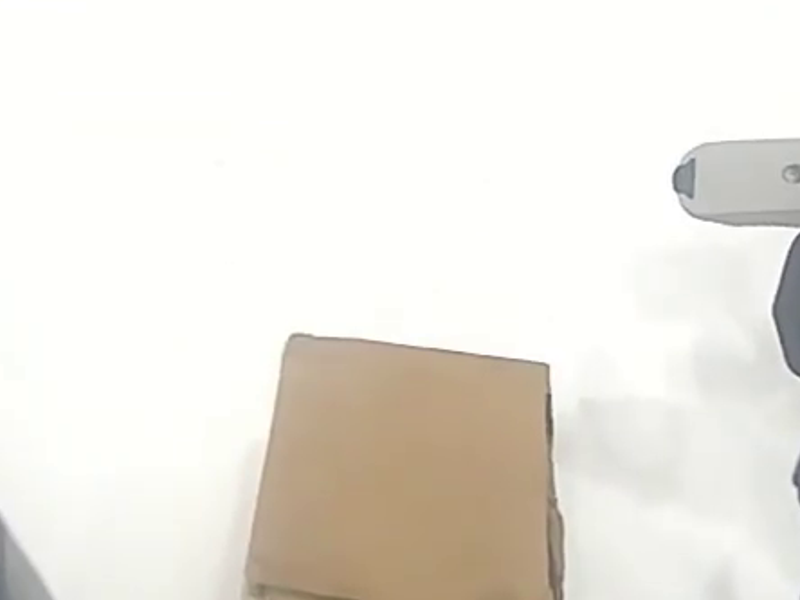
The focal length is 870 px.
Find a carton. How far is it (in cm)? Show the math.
Position in the image: (397, 512)
Edges: (253, 514), (560, 536)
Apparent span = √((560 - 253)² + (536 - 514)²) = 308 px
True span ≈ 8.2 cm
Distance = focal length × true span / apparent span = 870 × 8.2 / 308 = 23.2 cm
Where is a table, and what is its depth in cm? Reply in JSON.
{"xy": [33, 155], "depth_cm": 38.3}
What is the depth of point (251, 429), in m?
0.327
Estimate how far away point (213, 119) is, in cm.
41.7
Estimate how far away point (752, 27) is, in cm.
55.7
